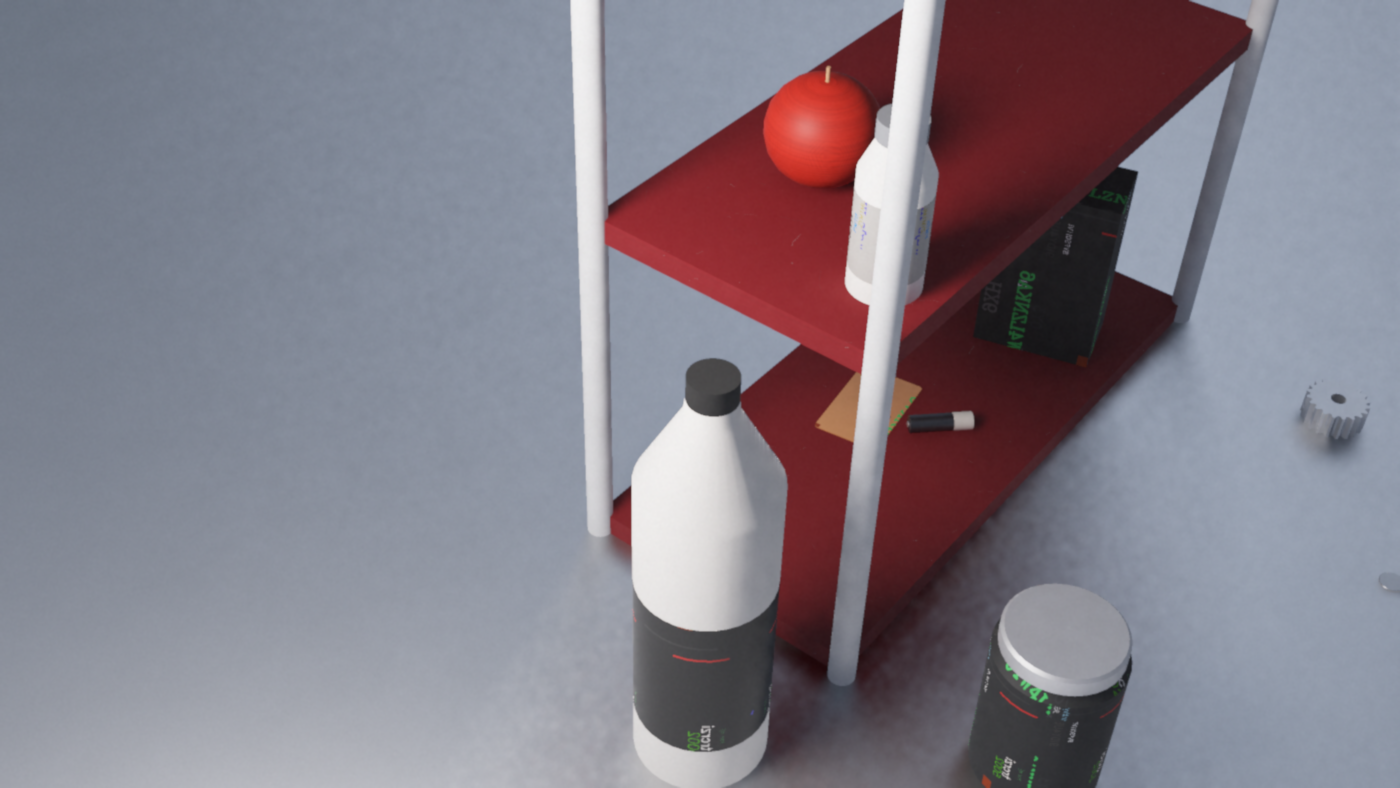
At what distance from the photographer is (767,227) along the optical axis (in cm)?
103.4

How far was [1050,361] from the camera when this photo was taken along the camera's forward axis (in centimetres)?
135.4

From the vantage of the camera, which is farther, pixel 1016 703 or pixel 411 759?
pixel 411 759

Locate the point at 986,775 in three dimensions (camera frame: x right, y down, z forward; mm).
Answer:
(181, 242, 1046)

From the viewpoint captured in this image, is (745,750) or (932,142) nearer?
(745,750)

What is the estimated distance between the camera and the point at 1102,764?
1040mm

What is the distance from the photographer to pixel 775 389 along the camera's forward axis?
1.32 meters

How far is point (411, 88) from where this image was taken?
1683 mm

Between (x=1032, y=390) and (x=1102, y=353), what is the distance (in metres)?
0.08

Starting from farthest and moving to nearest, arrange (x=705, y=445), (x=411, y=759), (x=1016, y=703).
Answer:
(x=411, y=759), (x=1016, y=703), (x=705, y=445)

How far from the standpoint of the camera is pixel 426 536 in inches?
47.82

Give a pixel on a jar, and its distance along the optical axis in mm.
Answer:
[1050, 690], 968 mm

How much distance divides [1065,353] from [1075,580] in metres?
0.23

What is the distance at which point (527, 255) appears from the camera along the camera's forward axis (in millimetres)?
1475

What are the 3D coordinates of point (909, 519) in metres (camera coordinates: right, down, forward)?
(0.154, 0.092, 1.214)

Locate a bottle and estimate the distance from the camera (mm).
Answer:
(705, 586), 926 mm

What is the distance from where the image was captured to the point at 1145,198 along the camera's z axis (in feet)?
5.13

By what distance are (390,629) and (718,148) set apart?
0.40 m

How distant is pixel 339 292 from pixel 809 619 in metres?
0.54
